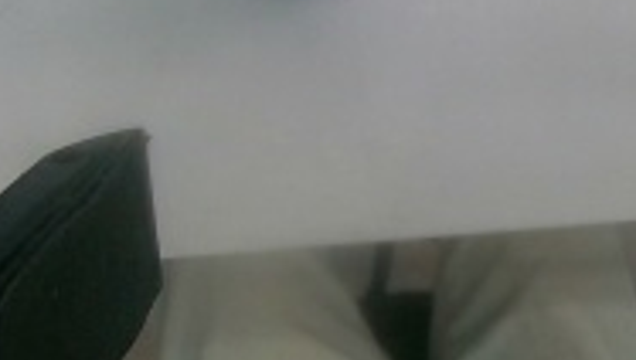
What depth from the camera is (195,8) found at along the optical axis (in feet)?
1.060

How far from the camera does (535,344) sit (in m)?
0.507

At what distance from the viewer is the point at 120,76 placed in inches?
12.99

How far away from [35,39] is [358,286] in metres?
0.292

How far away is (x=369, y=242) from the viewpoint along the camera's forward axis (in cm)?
35.5

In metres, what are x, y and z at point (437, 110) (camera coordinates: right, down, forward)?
(0.056, -0.033, 0.339)

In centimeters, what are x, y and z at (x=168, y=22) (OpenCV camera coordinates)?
(-6.4, -6.9, 32.4)

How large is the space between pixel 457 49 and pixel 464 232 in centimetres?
8.7

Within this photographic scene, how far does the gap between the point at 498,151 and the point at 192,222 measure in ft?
0.481

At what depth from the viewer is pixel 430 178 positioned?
34.7 centimetres

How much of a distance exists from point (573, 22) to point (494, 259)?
0.745ft

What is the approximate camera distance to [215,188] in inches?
13.58

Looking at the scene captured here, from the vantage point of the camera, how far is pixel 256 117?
337mm

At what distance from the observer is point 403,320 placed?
54.7 centimetres

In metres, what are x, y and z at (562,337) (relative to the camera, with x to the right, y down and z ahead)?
(0.169, 0.109, 0.505)

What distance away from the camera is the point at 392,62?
0.332 m

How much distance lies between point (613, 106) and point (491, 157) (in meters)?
0.064

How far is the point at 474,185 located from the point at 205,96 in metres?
0.132
